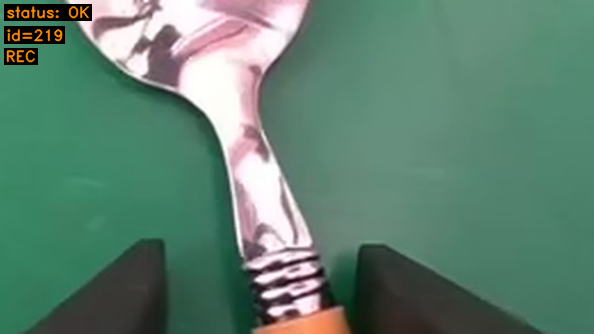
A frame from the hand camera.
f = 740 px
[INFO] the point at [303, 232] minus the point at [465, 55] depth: -2.1 centimeters.
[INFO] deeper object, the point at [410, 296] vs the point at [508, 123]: The point at [508, 123].
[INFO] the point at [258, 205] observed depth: 10.0 centimeters.
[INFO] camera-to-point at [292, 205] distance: 10.2 centimeters.
